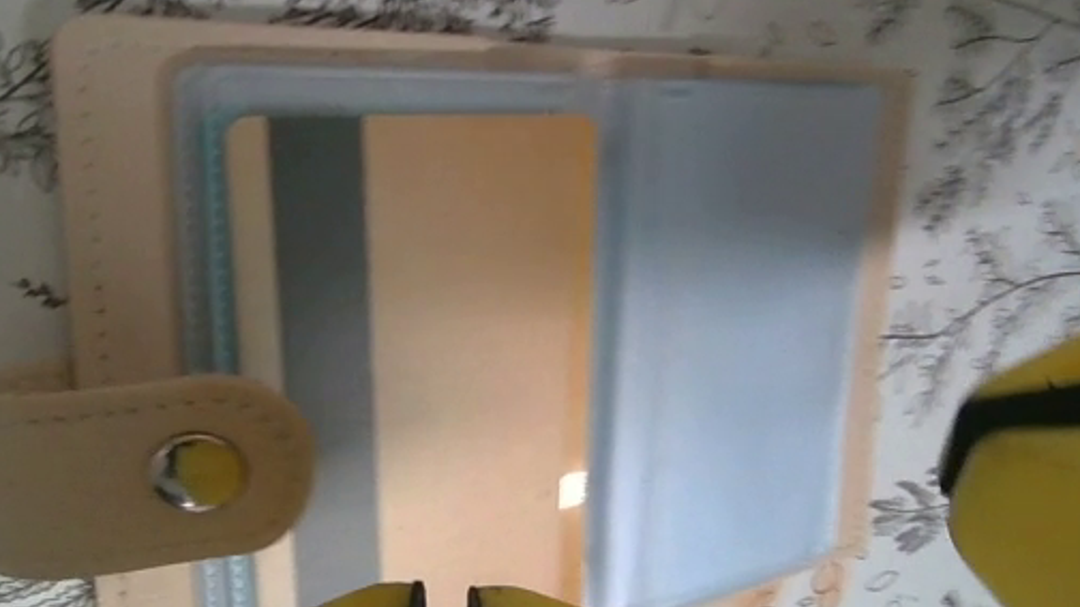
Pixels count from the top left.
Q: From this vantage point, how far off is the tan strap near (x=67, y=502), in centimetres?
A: Roughly 9.2 cm from the viewpoint.
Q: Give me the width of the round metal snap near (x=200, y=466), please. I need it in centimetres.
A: I'd say 1.0 cm.
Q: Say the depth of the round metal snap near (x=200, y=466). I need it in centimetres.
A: I'd estimate 9.3 cm.
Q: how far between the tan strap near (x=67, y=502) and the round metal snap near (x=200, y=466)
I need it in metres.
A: Approximately 0.015 m.
